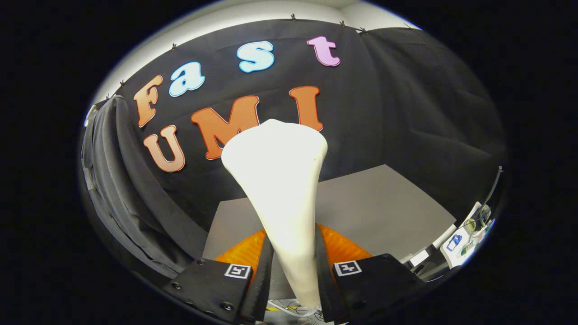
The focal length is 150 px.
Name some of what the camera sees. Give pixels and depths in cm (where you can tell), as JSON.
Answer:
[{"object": "dark grey garment", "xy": [122, 189]}, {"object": "grey table", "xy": [379, 207], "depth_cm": 27.6}, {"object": "cable", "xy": [293, 310]}, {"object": "white garment steamer", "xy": [282, 180], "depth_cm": 11.2}]

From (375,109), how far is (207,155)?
3.931 feet

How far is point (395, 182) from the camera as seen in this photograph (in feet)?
1.107

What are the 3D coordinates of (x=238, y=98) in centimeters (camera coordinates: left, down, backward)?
(28.4, -42.2, -65.8)

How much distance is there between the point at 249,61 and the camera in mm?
565

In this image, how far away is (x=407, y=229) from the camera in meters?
0.196

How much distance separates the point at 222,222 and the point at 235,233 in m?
0.066

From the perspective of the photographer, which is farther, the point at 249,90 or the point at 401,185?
the point at 249,90

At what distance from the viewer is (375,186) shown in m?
0.347

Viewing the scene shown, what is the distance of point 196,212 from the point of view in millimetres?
915

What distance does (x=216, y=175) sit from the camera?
32.37 inches

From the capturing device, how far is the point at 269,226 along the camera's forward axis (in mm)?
115

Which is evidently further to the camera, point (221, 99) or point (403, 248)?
point (221, 99)

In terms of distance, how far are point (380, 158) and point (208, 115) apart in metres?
1.298

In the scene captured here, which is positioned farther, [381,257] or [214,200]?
[214,200]

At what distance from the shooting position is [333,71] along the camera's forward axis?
707 mm

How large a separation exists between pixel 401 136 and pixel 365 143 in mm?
299

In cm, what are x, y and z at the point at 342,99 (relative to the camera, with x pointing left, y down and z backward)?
(-32.2, -51.0, -81.6)
